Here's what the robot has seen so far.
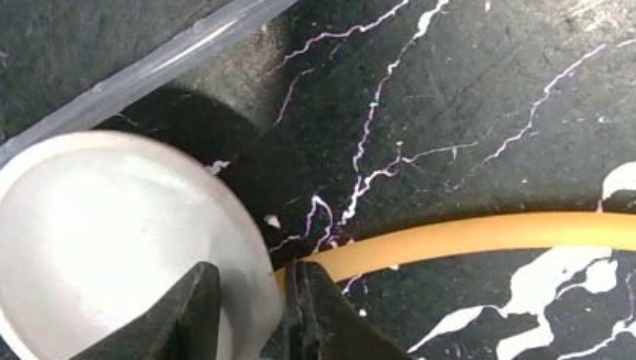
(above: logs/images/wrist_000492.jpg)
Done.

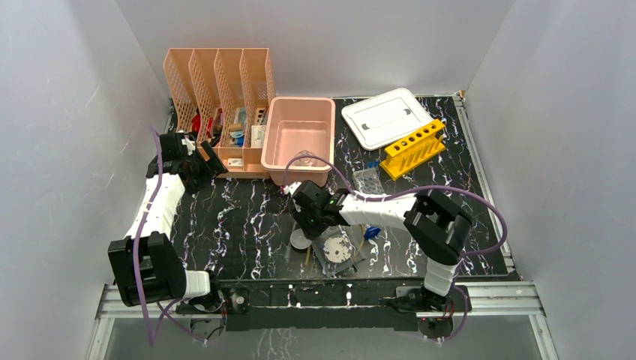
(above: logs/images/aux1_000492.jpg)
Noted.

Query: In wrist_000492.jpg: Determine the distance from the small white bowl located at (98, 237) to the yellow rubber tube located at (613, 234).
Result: Approximately 4.5 inches.
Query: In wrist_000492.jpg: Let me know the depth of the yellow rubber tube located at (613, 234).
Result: Approximately 5.3 inches.
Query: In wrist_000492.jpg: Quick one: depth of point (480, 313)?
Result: Approximately 6.1 inches.
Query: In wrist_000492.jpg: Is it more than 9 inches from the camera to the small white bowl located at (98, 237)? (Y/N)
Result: N.
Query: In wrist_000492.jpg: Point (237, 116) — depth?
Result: Approximately 5.6 inches.
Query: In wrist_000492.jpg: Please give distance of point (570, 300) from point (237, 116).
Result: Approximately 3.3 inches.
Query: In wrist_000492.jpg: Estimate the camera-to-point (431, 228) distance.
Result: Approximately 5.7 inches.
